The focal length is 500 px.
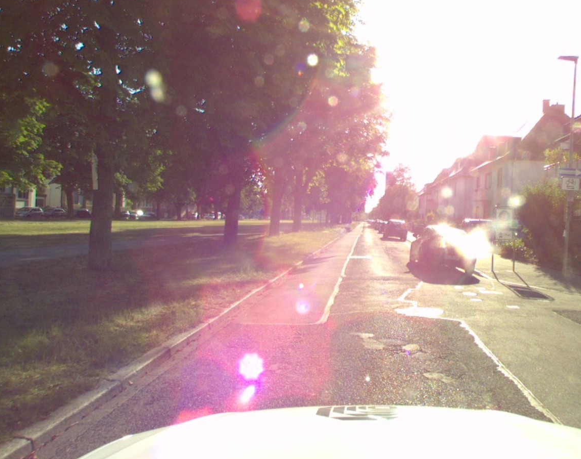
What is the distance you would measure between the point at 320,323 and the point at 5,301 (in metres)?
4.60

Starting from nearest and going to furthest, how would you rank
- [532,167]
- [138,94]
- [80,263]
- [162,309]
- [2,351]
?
[2,351] → [162,309] → [138,94] → [80,263] → [532,167]

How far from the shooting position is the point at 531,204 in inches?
833

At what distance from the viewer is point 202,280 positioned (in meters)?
10.7

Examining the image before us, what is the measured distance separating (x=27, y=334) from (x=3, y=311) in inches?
50.7

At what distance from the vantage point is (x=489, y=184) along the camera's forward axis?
4543cm

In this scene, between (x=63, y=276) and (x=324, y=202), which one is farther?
(x=324, y=202)

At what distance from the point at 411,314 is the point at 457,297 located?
2114mm

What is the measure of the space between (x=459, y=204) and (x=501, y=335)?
5511 cm

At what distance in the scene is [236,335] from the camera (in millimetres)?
6825

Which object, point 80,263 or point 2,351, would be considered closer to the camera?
point 2,351

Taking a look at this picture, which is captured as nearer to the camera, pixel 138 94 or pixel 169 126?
pixel 138 94

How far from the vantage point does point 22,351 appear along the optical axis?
5.58 meters

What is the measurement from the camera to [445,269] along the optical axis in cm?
1596

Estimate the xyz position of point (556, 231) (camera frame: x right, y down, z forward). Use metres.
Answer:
(12.13, 0.08, 21.13)

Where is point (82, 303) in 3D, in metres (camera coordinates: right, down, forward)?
(-3.02, 1.08, 7.83)

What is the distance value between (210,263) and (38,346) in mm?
8081

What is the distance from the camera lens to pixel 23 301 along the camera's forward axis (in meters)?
7.71

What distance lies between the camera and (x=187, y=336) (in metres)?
6.58

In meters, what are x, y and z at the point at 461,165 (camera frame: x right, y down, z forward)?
(22.26, -8.09, 61.24)

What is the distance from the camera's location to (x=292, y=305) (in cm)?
898

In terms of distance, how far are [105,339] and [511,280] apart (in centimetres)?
1184

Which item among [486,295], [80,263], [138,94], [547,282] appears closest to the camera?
[138,94]
